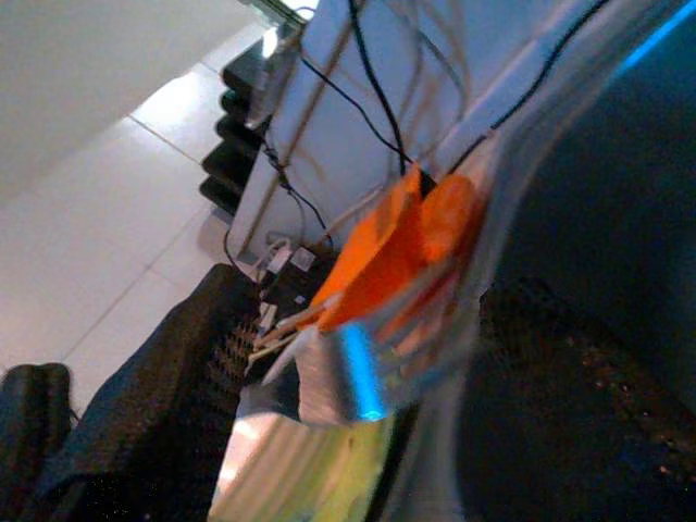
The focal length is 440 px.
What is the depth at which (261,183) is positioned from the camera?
73.8cm

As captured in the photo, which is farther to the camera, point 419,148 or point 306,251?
point 306,251

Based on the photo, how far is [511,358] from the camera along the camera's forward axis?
0.086m

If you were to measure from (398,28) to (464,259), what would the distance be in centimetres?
27.5

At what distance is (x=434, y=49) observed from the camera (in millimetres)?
470

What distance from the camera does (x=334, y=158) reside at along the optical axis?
0.639 m

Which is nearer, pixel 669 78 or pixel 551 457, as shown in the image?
pixel 551 457

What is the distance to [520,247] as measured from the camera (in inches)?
12.55

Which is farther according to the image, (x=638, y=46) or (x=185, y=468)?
(x=638, y=46)

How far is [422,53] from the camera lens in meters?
0.476

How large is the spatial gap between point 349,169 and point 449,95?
191mm

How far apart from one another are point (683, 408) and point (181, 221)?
1015 mm

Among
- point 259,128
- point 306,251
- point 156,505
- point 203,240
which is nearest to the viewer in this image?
point 156,505

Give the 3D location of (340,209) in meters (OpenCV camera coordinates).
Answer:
(-0.014, -0.072, 0.725)

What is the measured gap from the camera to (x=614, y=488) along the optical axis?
0.196ft

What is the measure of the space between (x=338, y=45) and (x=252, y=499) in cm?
45.9

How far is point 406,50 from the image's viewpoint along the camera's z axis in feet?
1.569

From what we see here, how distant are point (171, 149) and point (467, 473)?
3.379ft

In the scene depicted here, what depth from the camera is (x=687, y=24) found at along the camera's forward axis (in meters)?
0.289

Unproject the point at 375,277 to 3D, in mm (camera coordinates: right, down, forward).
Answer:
(23, 22, 375)

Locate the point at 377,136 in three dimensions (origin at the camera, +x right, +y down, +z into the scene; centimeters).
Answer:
(3.8, -15.2, 56.6)

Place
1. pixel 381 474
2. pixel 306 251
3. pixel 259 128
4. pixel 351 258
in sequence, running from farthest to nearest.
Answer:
1. pixel 306 251
2. pixel 259 128
3. pixel 351 258
4. pixel 381 474
